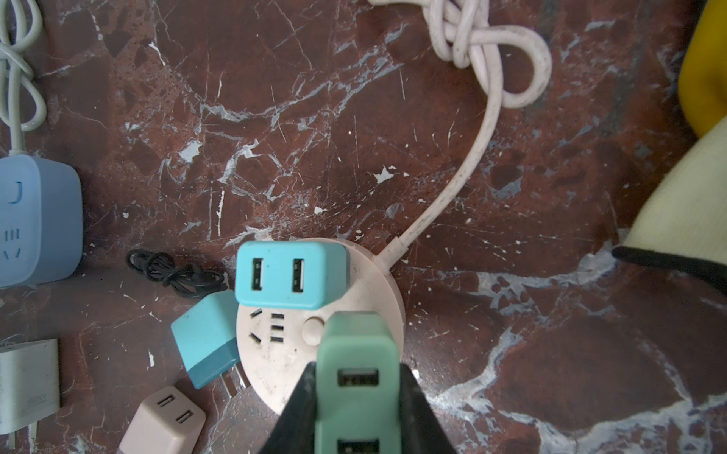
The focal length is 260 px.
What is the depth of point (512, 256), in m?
0.154
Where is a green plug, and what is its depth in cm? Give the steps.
Position in the image: (357, 361)
Edge pixels: (316, 383), (400, 383)
Size in the image = 400 - 316 = 84 px
Actual size ≈ 2.6 cm
Depth = focal length · actual size / size in the image = 260 · 2.6 / 84 = 8.0 cm
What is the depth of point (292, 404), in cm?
7.1
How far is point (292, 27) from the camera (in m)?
0.193
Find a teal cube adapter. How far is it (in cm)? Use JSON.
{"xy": [291, 275], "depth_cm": 10.3}
